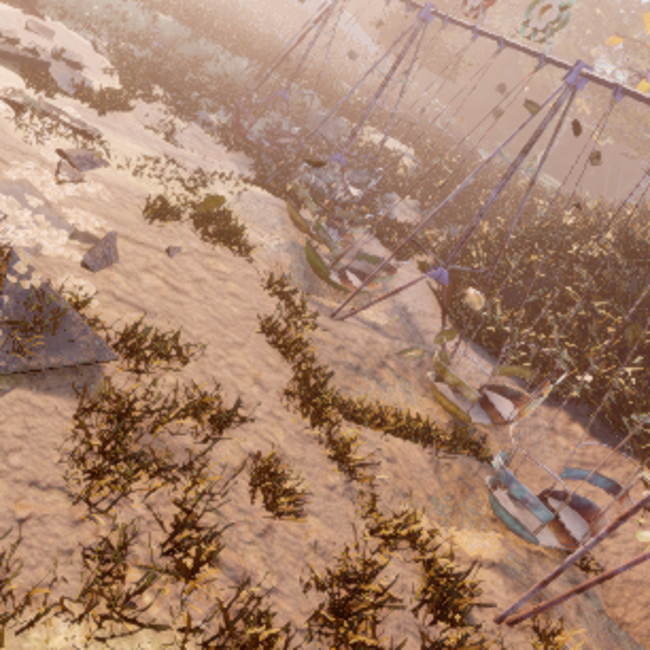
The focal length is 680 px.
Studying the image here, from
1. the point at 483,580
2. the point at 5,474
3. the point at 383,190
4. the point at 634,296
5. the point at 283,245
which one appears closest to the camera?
the point at 5,474

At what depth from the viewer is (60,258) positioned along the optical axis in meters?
9.60

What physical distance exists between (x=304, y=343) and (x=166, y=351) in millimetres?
2864

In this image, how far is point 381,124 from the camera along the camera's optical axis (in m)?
33.5

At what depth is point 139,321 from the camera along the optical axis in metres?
8.82

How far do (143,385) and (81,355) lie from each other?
862mm

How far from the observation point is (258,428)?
917 cm

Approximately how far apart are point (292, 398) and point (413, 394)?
159 inches

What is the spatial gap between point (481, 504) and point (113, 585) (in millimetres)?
6721

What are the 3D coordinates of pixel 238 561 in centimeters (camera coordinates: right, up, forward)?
(-91, -224, 723)

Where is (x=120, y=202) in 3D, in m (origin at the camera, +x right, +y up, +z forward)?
(-3.89, 2.30, 12.24)

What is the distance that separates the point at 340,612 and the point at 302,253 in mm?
9541

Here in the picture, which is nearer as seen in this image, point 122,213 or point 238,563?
point 238,563

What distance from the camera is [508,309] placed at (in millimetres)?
18722

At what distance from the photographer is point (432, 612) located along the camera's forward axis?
27.5 feet

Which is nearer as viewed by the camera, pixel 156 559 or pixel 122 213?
pixel 156 559

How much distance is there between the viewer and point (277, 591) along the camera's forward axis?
7.25m

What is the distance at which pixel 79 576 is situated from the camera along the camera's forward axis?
6011 mm

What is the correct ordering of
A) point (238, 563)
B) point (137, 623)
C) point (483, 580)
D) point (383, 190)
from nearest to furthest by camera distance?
point (137, 623), point (238, 563), point (483, 580), point (383, 190)

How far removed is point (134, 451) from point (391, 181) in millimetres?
20269

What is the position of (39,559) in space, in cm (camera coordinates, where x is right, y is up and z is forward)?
(-241, -190, 589)

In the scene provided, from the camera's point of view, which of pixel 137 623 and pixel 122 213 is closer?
pixel 137 623

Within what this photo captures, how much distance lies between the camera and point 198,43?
91.2 ft
